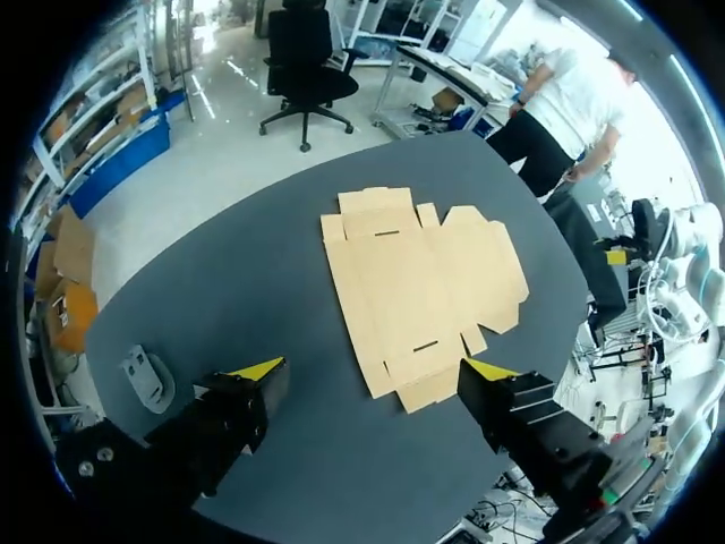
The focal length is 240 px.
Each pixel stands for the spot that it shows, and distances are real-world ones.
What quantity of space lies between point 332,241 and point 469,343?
281 mm

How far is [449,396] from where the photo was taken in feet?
1.074

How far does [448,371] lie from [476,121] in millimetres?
1301

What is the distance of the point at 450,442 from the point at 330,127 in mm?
1872

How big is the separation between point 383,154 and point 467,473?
653mm

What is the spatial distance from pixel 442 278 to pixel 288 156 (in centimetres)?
135.5

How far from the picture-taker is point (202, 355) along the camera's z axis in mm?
259

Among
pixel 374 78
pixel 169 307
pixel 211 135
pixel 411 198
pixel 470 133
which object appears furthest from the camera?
pixel 374 78

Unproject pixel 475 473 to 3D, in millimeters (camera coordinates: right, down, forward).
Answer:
(183, 346, 292)

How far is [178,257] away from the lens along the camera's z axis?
0.289m

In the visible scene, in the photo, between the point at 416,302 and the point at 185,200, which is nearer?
the point at 416,302

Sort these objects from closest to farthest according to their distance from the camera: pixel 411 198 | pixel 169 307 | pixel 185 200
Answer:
1. pixel 169 307
2. pixel 411 198
3. pixel 185 200

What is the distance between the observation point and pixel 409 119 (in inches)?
61.98

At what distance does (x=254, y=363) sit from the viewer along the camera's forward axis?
0.914ft

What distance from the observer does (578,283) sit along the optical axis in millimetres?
549

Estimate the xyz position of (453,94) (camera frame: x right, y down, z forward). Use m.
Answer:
(0.652, -1.494, 1.411)

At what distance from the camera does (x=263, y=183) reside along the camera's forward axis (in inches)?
46.95

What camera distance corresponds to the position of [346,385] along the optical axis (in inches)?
11.87

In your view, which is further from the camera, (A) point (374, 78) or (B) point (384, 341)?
(A) point (374, 78)

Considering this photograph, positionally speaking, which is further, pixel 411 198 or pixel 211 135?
pixel 211 135

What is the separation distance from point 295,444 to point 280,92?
1575 millimetres

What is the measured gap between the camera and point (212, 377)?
0.073 metres

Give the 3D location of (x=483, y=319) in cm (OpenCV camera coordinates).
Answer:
(19.9, 7.1, 39.4)
